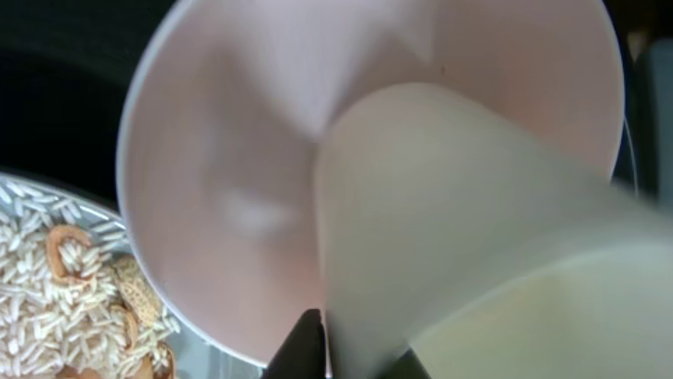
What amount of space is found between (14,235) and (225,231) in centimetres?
6.2

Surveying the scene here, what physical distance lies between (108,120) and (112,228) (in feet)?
0.109

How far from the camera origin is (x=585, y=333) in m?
0.109

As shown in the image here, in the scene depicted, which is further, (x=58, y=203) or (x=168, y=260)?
(x=58, y=203)

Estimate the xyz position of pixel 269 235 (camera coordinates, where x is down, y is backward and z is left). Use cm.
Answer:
(1.4, -14.3, 2.1)

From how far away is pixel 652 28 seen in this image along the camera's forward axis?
15.8 centimetres

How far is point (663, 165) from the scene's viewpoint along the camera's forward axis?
16.3cm

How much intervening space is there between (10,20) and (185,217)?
0.067 m

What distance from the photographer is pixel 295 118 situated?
0.453 feet

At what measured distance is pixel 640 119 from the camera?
159 millimetres

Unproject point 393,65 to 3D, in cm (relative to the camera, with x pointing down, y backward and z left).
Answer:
(-3.8, -13.7, -1.8)

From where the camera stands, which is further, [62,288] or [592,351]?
[62,288]

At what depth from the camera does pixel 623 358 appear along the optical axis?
0.340 ft

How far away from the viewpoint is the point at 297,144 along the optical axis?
14.1 cm

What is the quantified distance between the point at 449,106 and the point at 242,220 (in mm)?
68

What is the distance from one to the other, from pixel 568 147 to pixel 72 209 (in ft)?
0.476

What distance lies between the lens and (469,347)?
117mm

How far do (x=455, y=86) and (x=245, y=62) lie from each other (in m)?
0.064

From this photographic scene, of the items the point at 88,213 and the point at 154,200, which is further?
the point at 88,213

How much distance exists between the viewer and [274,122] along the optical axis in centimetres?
13.6

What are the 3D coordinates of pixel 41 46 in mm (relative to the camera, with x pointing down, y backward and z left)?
(-38, -120, 78)
